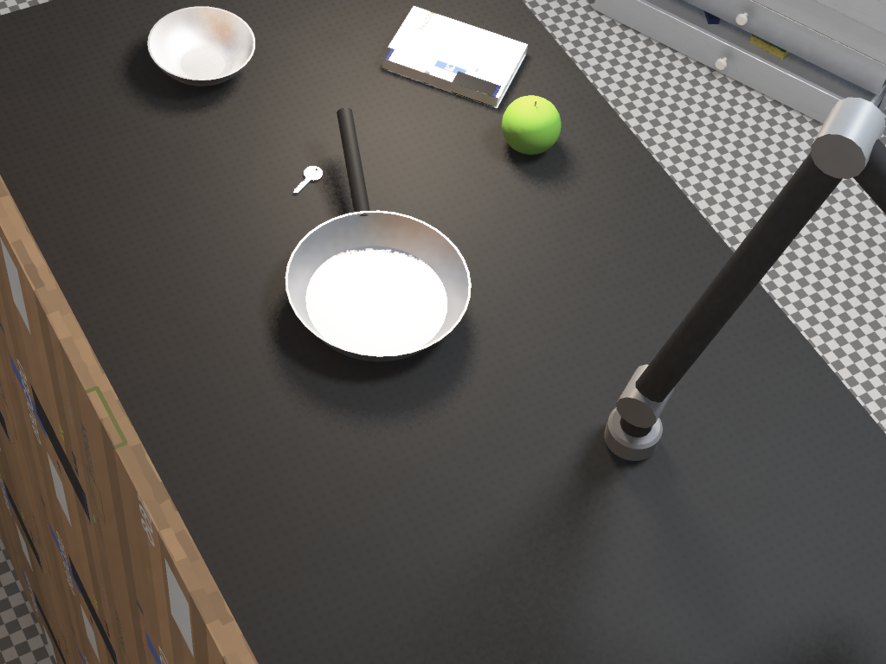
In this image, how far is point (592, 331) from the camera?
2.02 metres

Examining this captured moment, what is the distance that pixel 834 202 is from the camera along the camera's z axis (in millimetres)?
3469

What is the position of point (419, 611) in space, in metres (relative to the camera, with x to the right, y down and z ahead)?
(-0.027, 0.320, 1.762)

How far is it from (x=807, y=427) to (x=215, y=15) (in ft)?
3.41

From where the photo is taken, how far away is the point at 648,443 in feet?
6.19

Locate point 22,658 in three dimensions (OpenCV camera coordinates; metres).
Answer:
(-0.726, 0.563, 2.655)

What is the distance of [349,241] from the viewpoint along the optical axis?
2062mm

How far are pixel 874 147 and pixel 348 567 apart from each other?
77.0 cm

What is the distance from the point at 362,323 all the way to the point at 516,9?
2.180 ft

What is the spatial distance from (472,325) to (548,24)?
188.8cm

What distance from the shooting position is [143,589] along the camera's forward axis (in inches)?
52.07

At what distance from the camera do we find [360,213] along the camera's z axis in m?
2.05

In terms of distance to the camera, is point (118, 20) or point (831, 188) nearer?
point (831, 188)

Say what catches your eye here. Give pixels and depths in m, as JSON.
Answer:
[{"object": "pan", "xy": [375, 276], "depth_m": 2.043}, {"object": "book", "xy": [454, 56], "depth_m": 2.281}]

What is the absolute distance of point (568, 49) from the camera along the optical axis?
3.69 m

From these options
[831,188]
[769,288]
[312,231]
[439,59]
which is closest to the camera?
[831,188]

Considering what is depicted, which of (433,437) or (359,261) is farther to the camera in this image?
(359,261)

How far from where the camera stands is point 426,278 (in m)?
2.05
